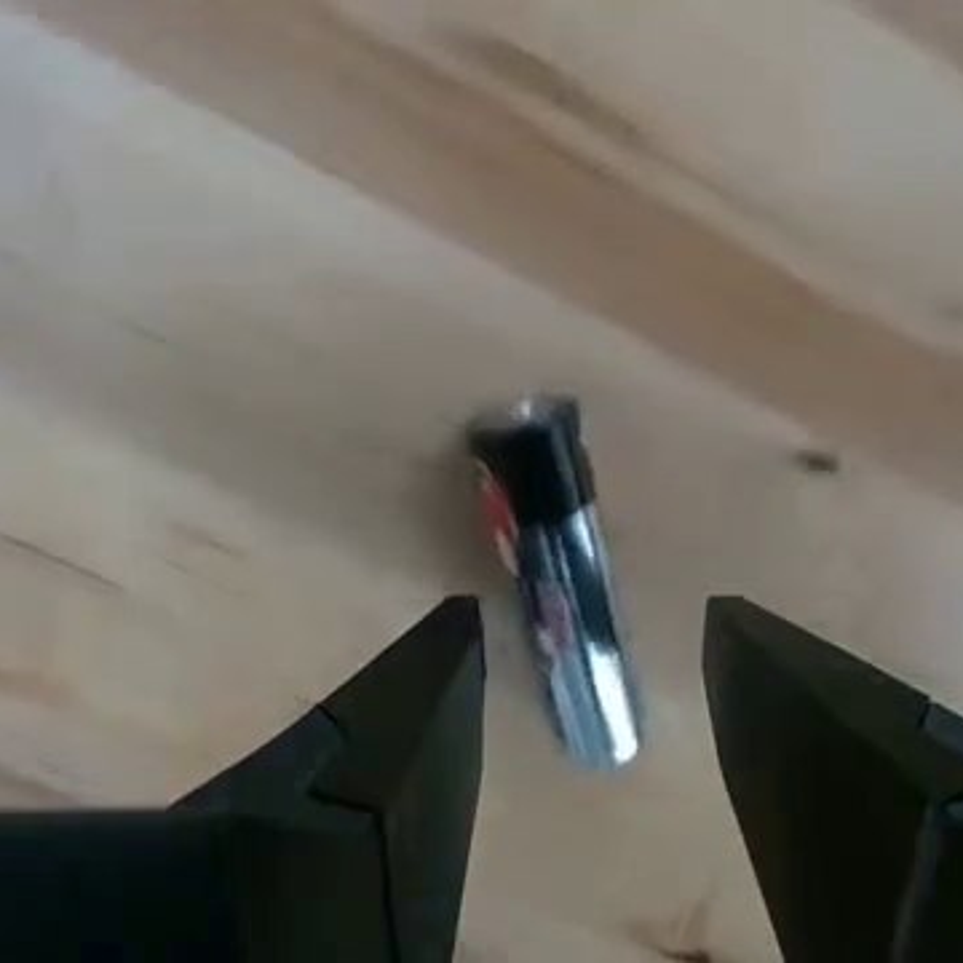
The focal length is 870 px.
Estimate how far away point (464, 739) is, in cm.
8.5
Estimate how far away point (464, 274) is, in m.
0.111
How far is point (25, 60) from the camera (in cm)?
10.2
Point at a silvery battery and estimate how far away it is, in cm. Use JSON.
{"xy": [522, 437], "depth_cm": 11.0}
